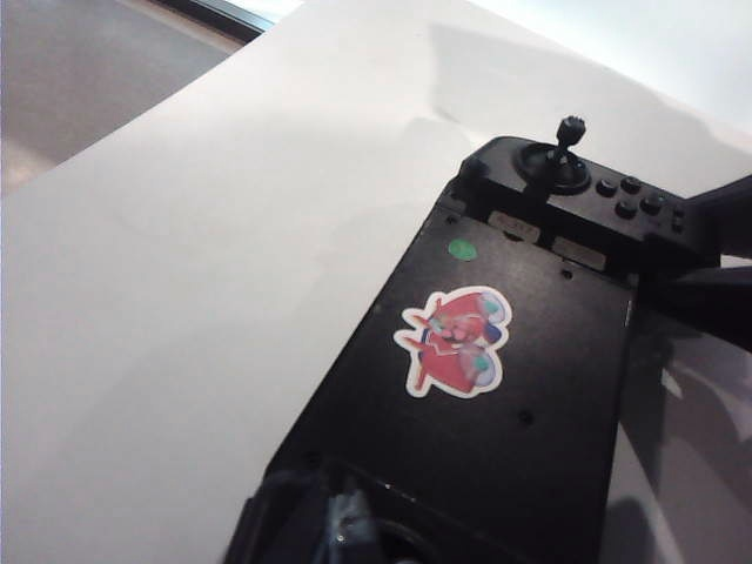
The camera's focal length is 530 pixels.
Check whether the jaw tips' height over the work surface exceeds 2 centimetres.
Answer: yes
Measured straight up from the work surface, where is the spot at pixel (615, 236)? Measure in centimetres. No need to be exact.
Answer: 4 centimetres
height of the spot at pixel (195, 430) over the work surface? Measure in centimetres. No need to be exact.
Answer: 0 centimetres
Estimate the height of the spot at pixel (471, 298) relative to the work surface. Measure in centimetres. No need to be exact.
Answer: 3 centimetres
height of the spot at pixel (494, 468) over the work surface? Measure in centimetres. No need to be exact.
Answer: 3 centimetres
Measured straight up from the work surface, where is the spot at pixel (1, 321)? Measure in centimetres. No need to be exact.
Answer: 0 centimetres
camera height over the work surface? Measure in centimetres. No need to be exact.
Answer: 15 centimetres
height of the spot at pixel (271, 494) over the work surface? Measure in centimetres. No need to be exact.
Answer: 4 centimetres
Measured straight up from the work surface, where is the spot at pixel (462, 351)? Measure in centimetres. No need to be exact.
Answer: 3 centimetres
